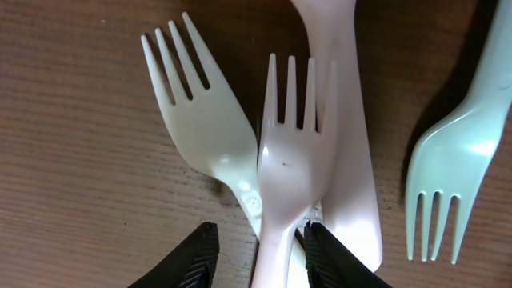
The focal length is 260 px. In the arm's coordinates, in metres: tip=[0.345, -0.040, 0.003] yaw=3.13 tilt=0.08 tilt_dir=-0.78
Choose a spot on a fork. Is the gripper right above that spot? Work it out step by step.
Fork: pixel (206, 122)
Where the gripper would land: (256, 218)
Offset right in the picture ≈ -0.017 m
Offset up in the picture ≈ 0.040 m
Picture right, in the arm's axes = (cos(yaw), sin(yaw)) = (cos(3.13), sin(3.13)) = (-1.000, 0.012)
Picture up, in the arm's axes = (-sin(yaw), cos(yaw)) = (-0.012, -1.000)
Move = offset right × picture right + offset up × picture up = -0.017 × (-1.000, 0.012) + 0.040 × (-0.012, -1.000) = (0.017, -0.040) m
New position = tip + move = (0.345, -0.040) + (0.017, -0.040) = (0.362, -0.080) m
Distance to move = √(0.017² + (-0.040)²) = 0.043 m
Lined up (within 0.02 m)? 0.043 ≥ 0.02, so no
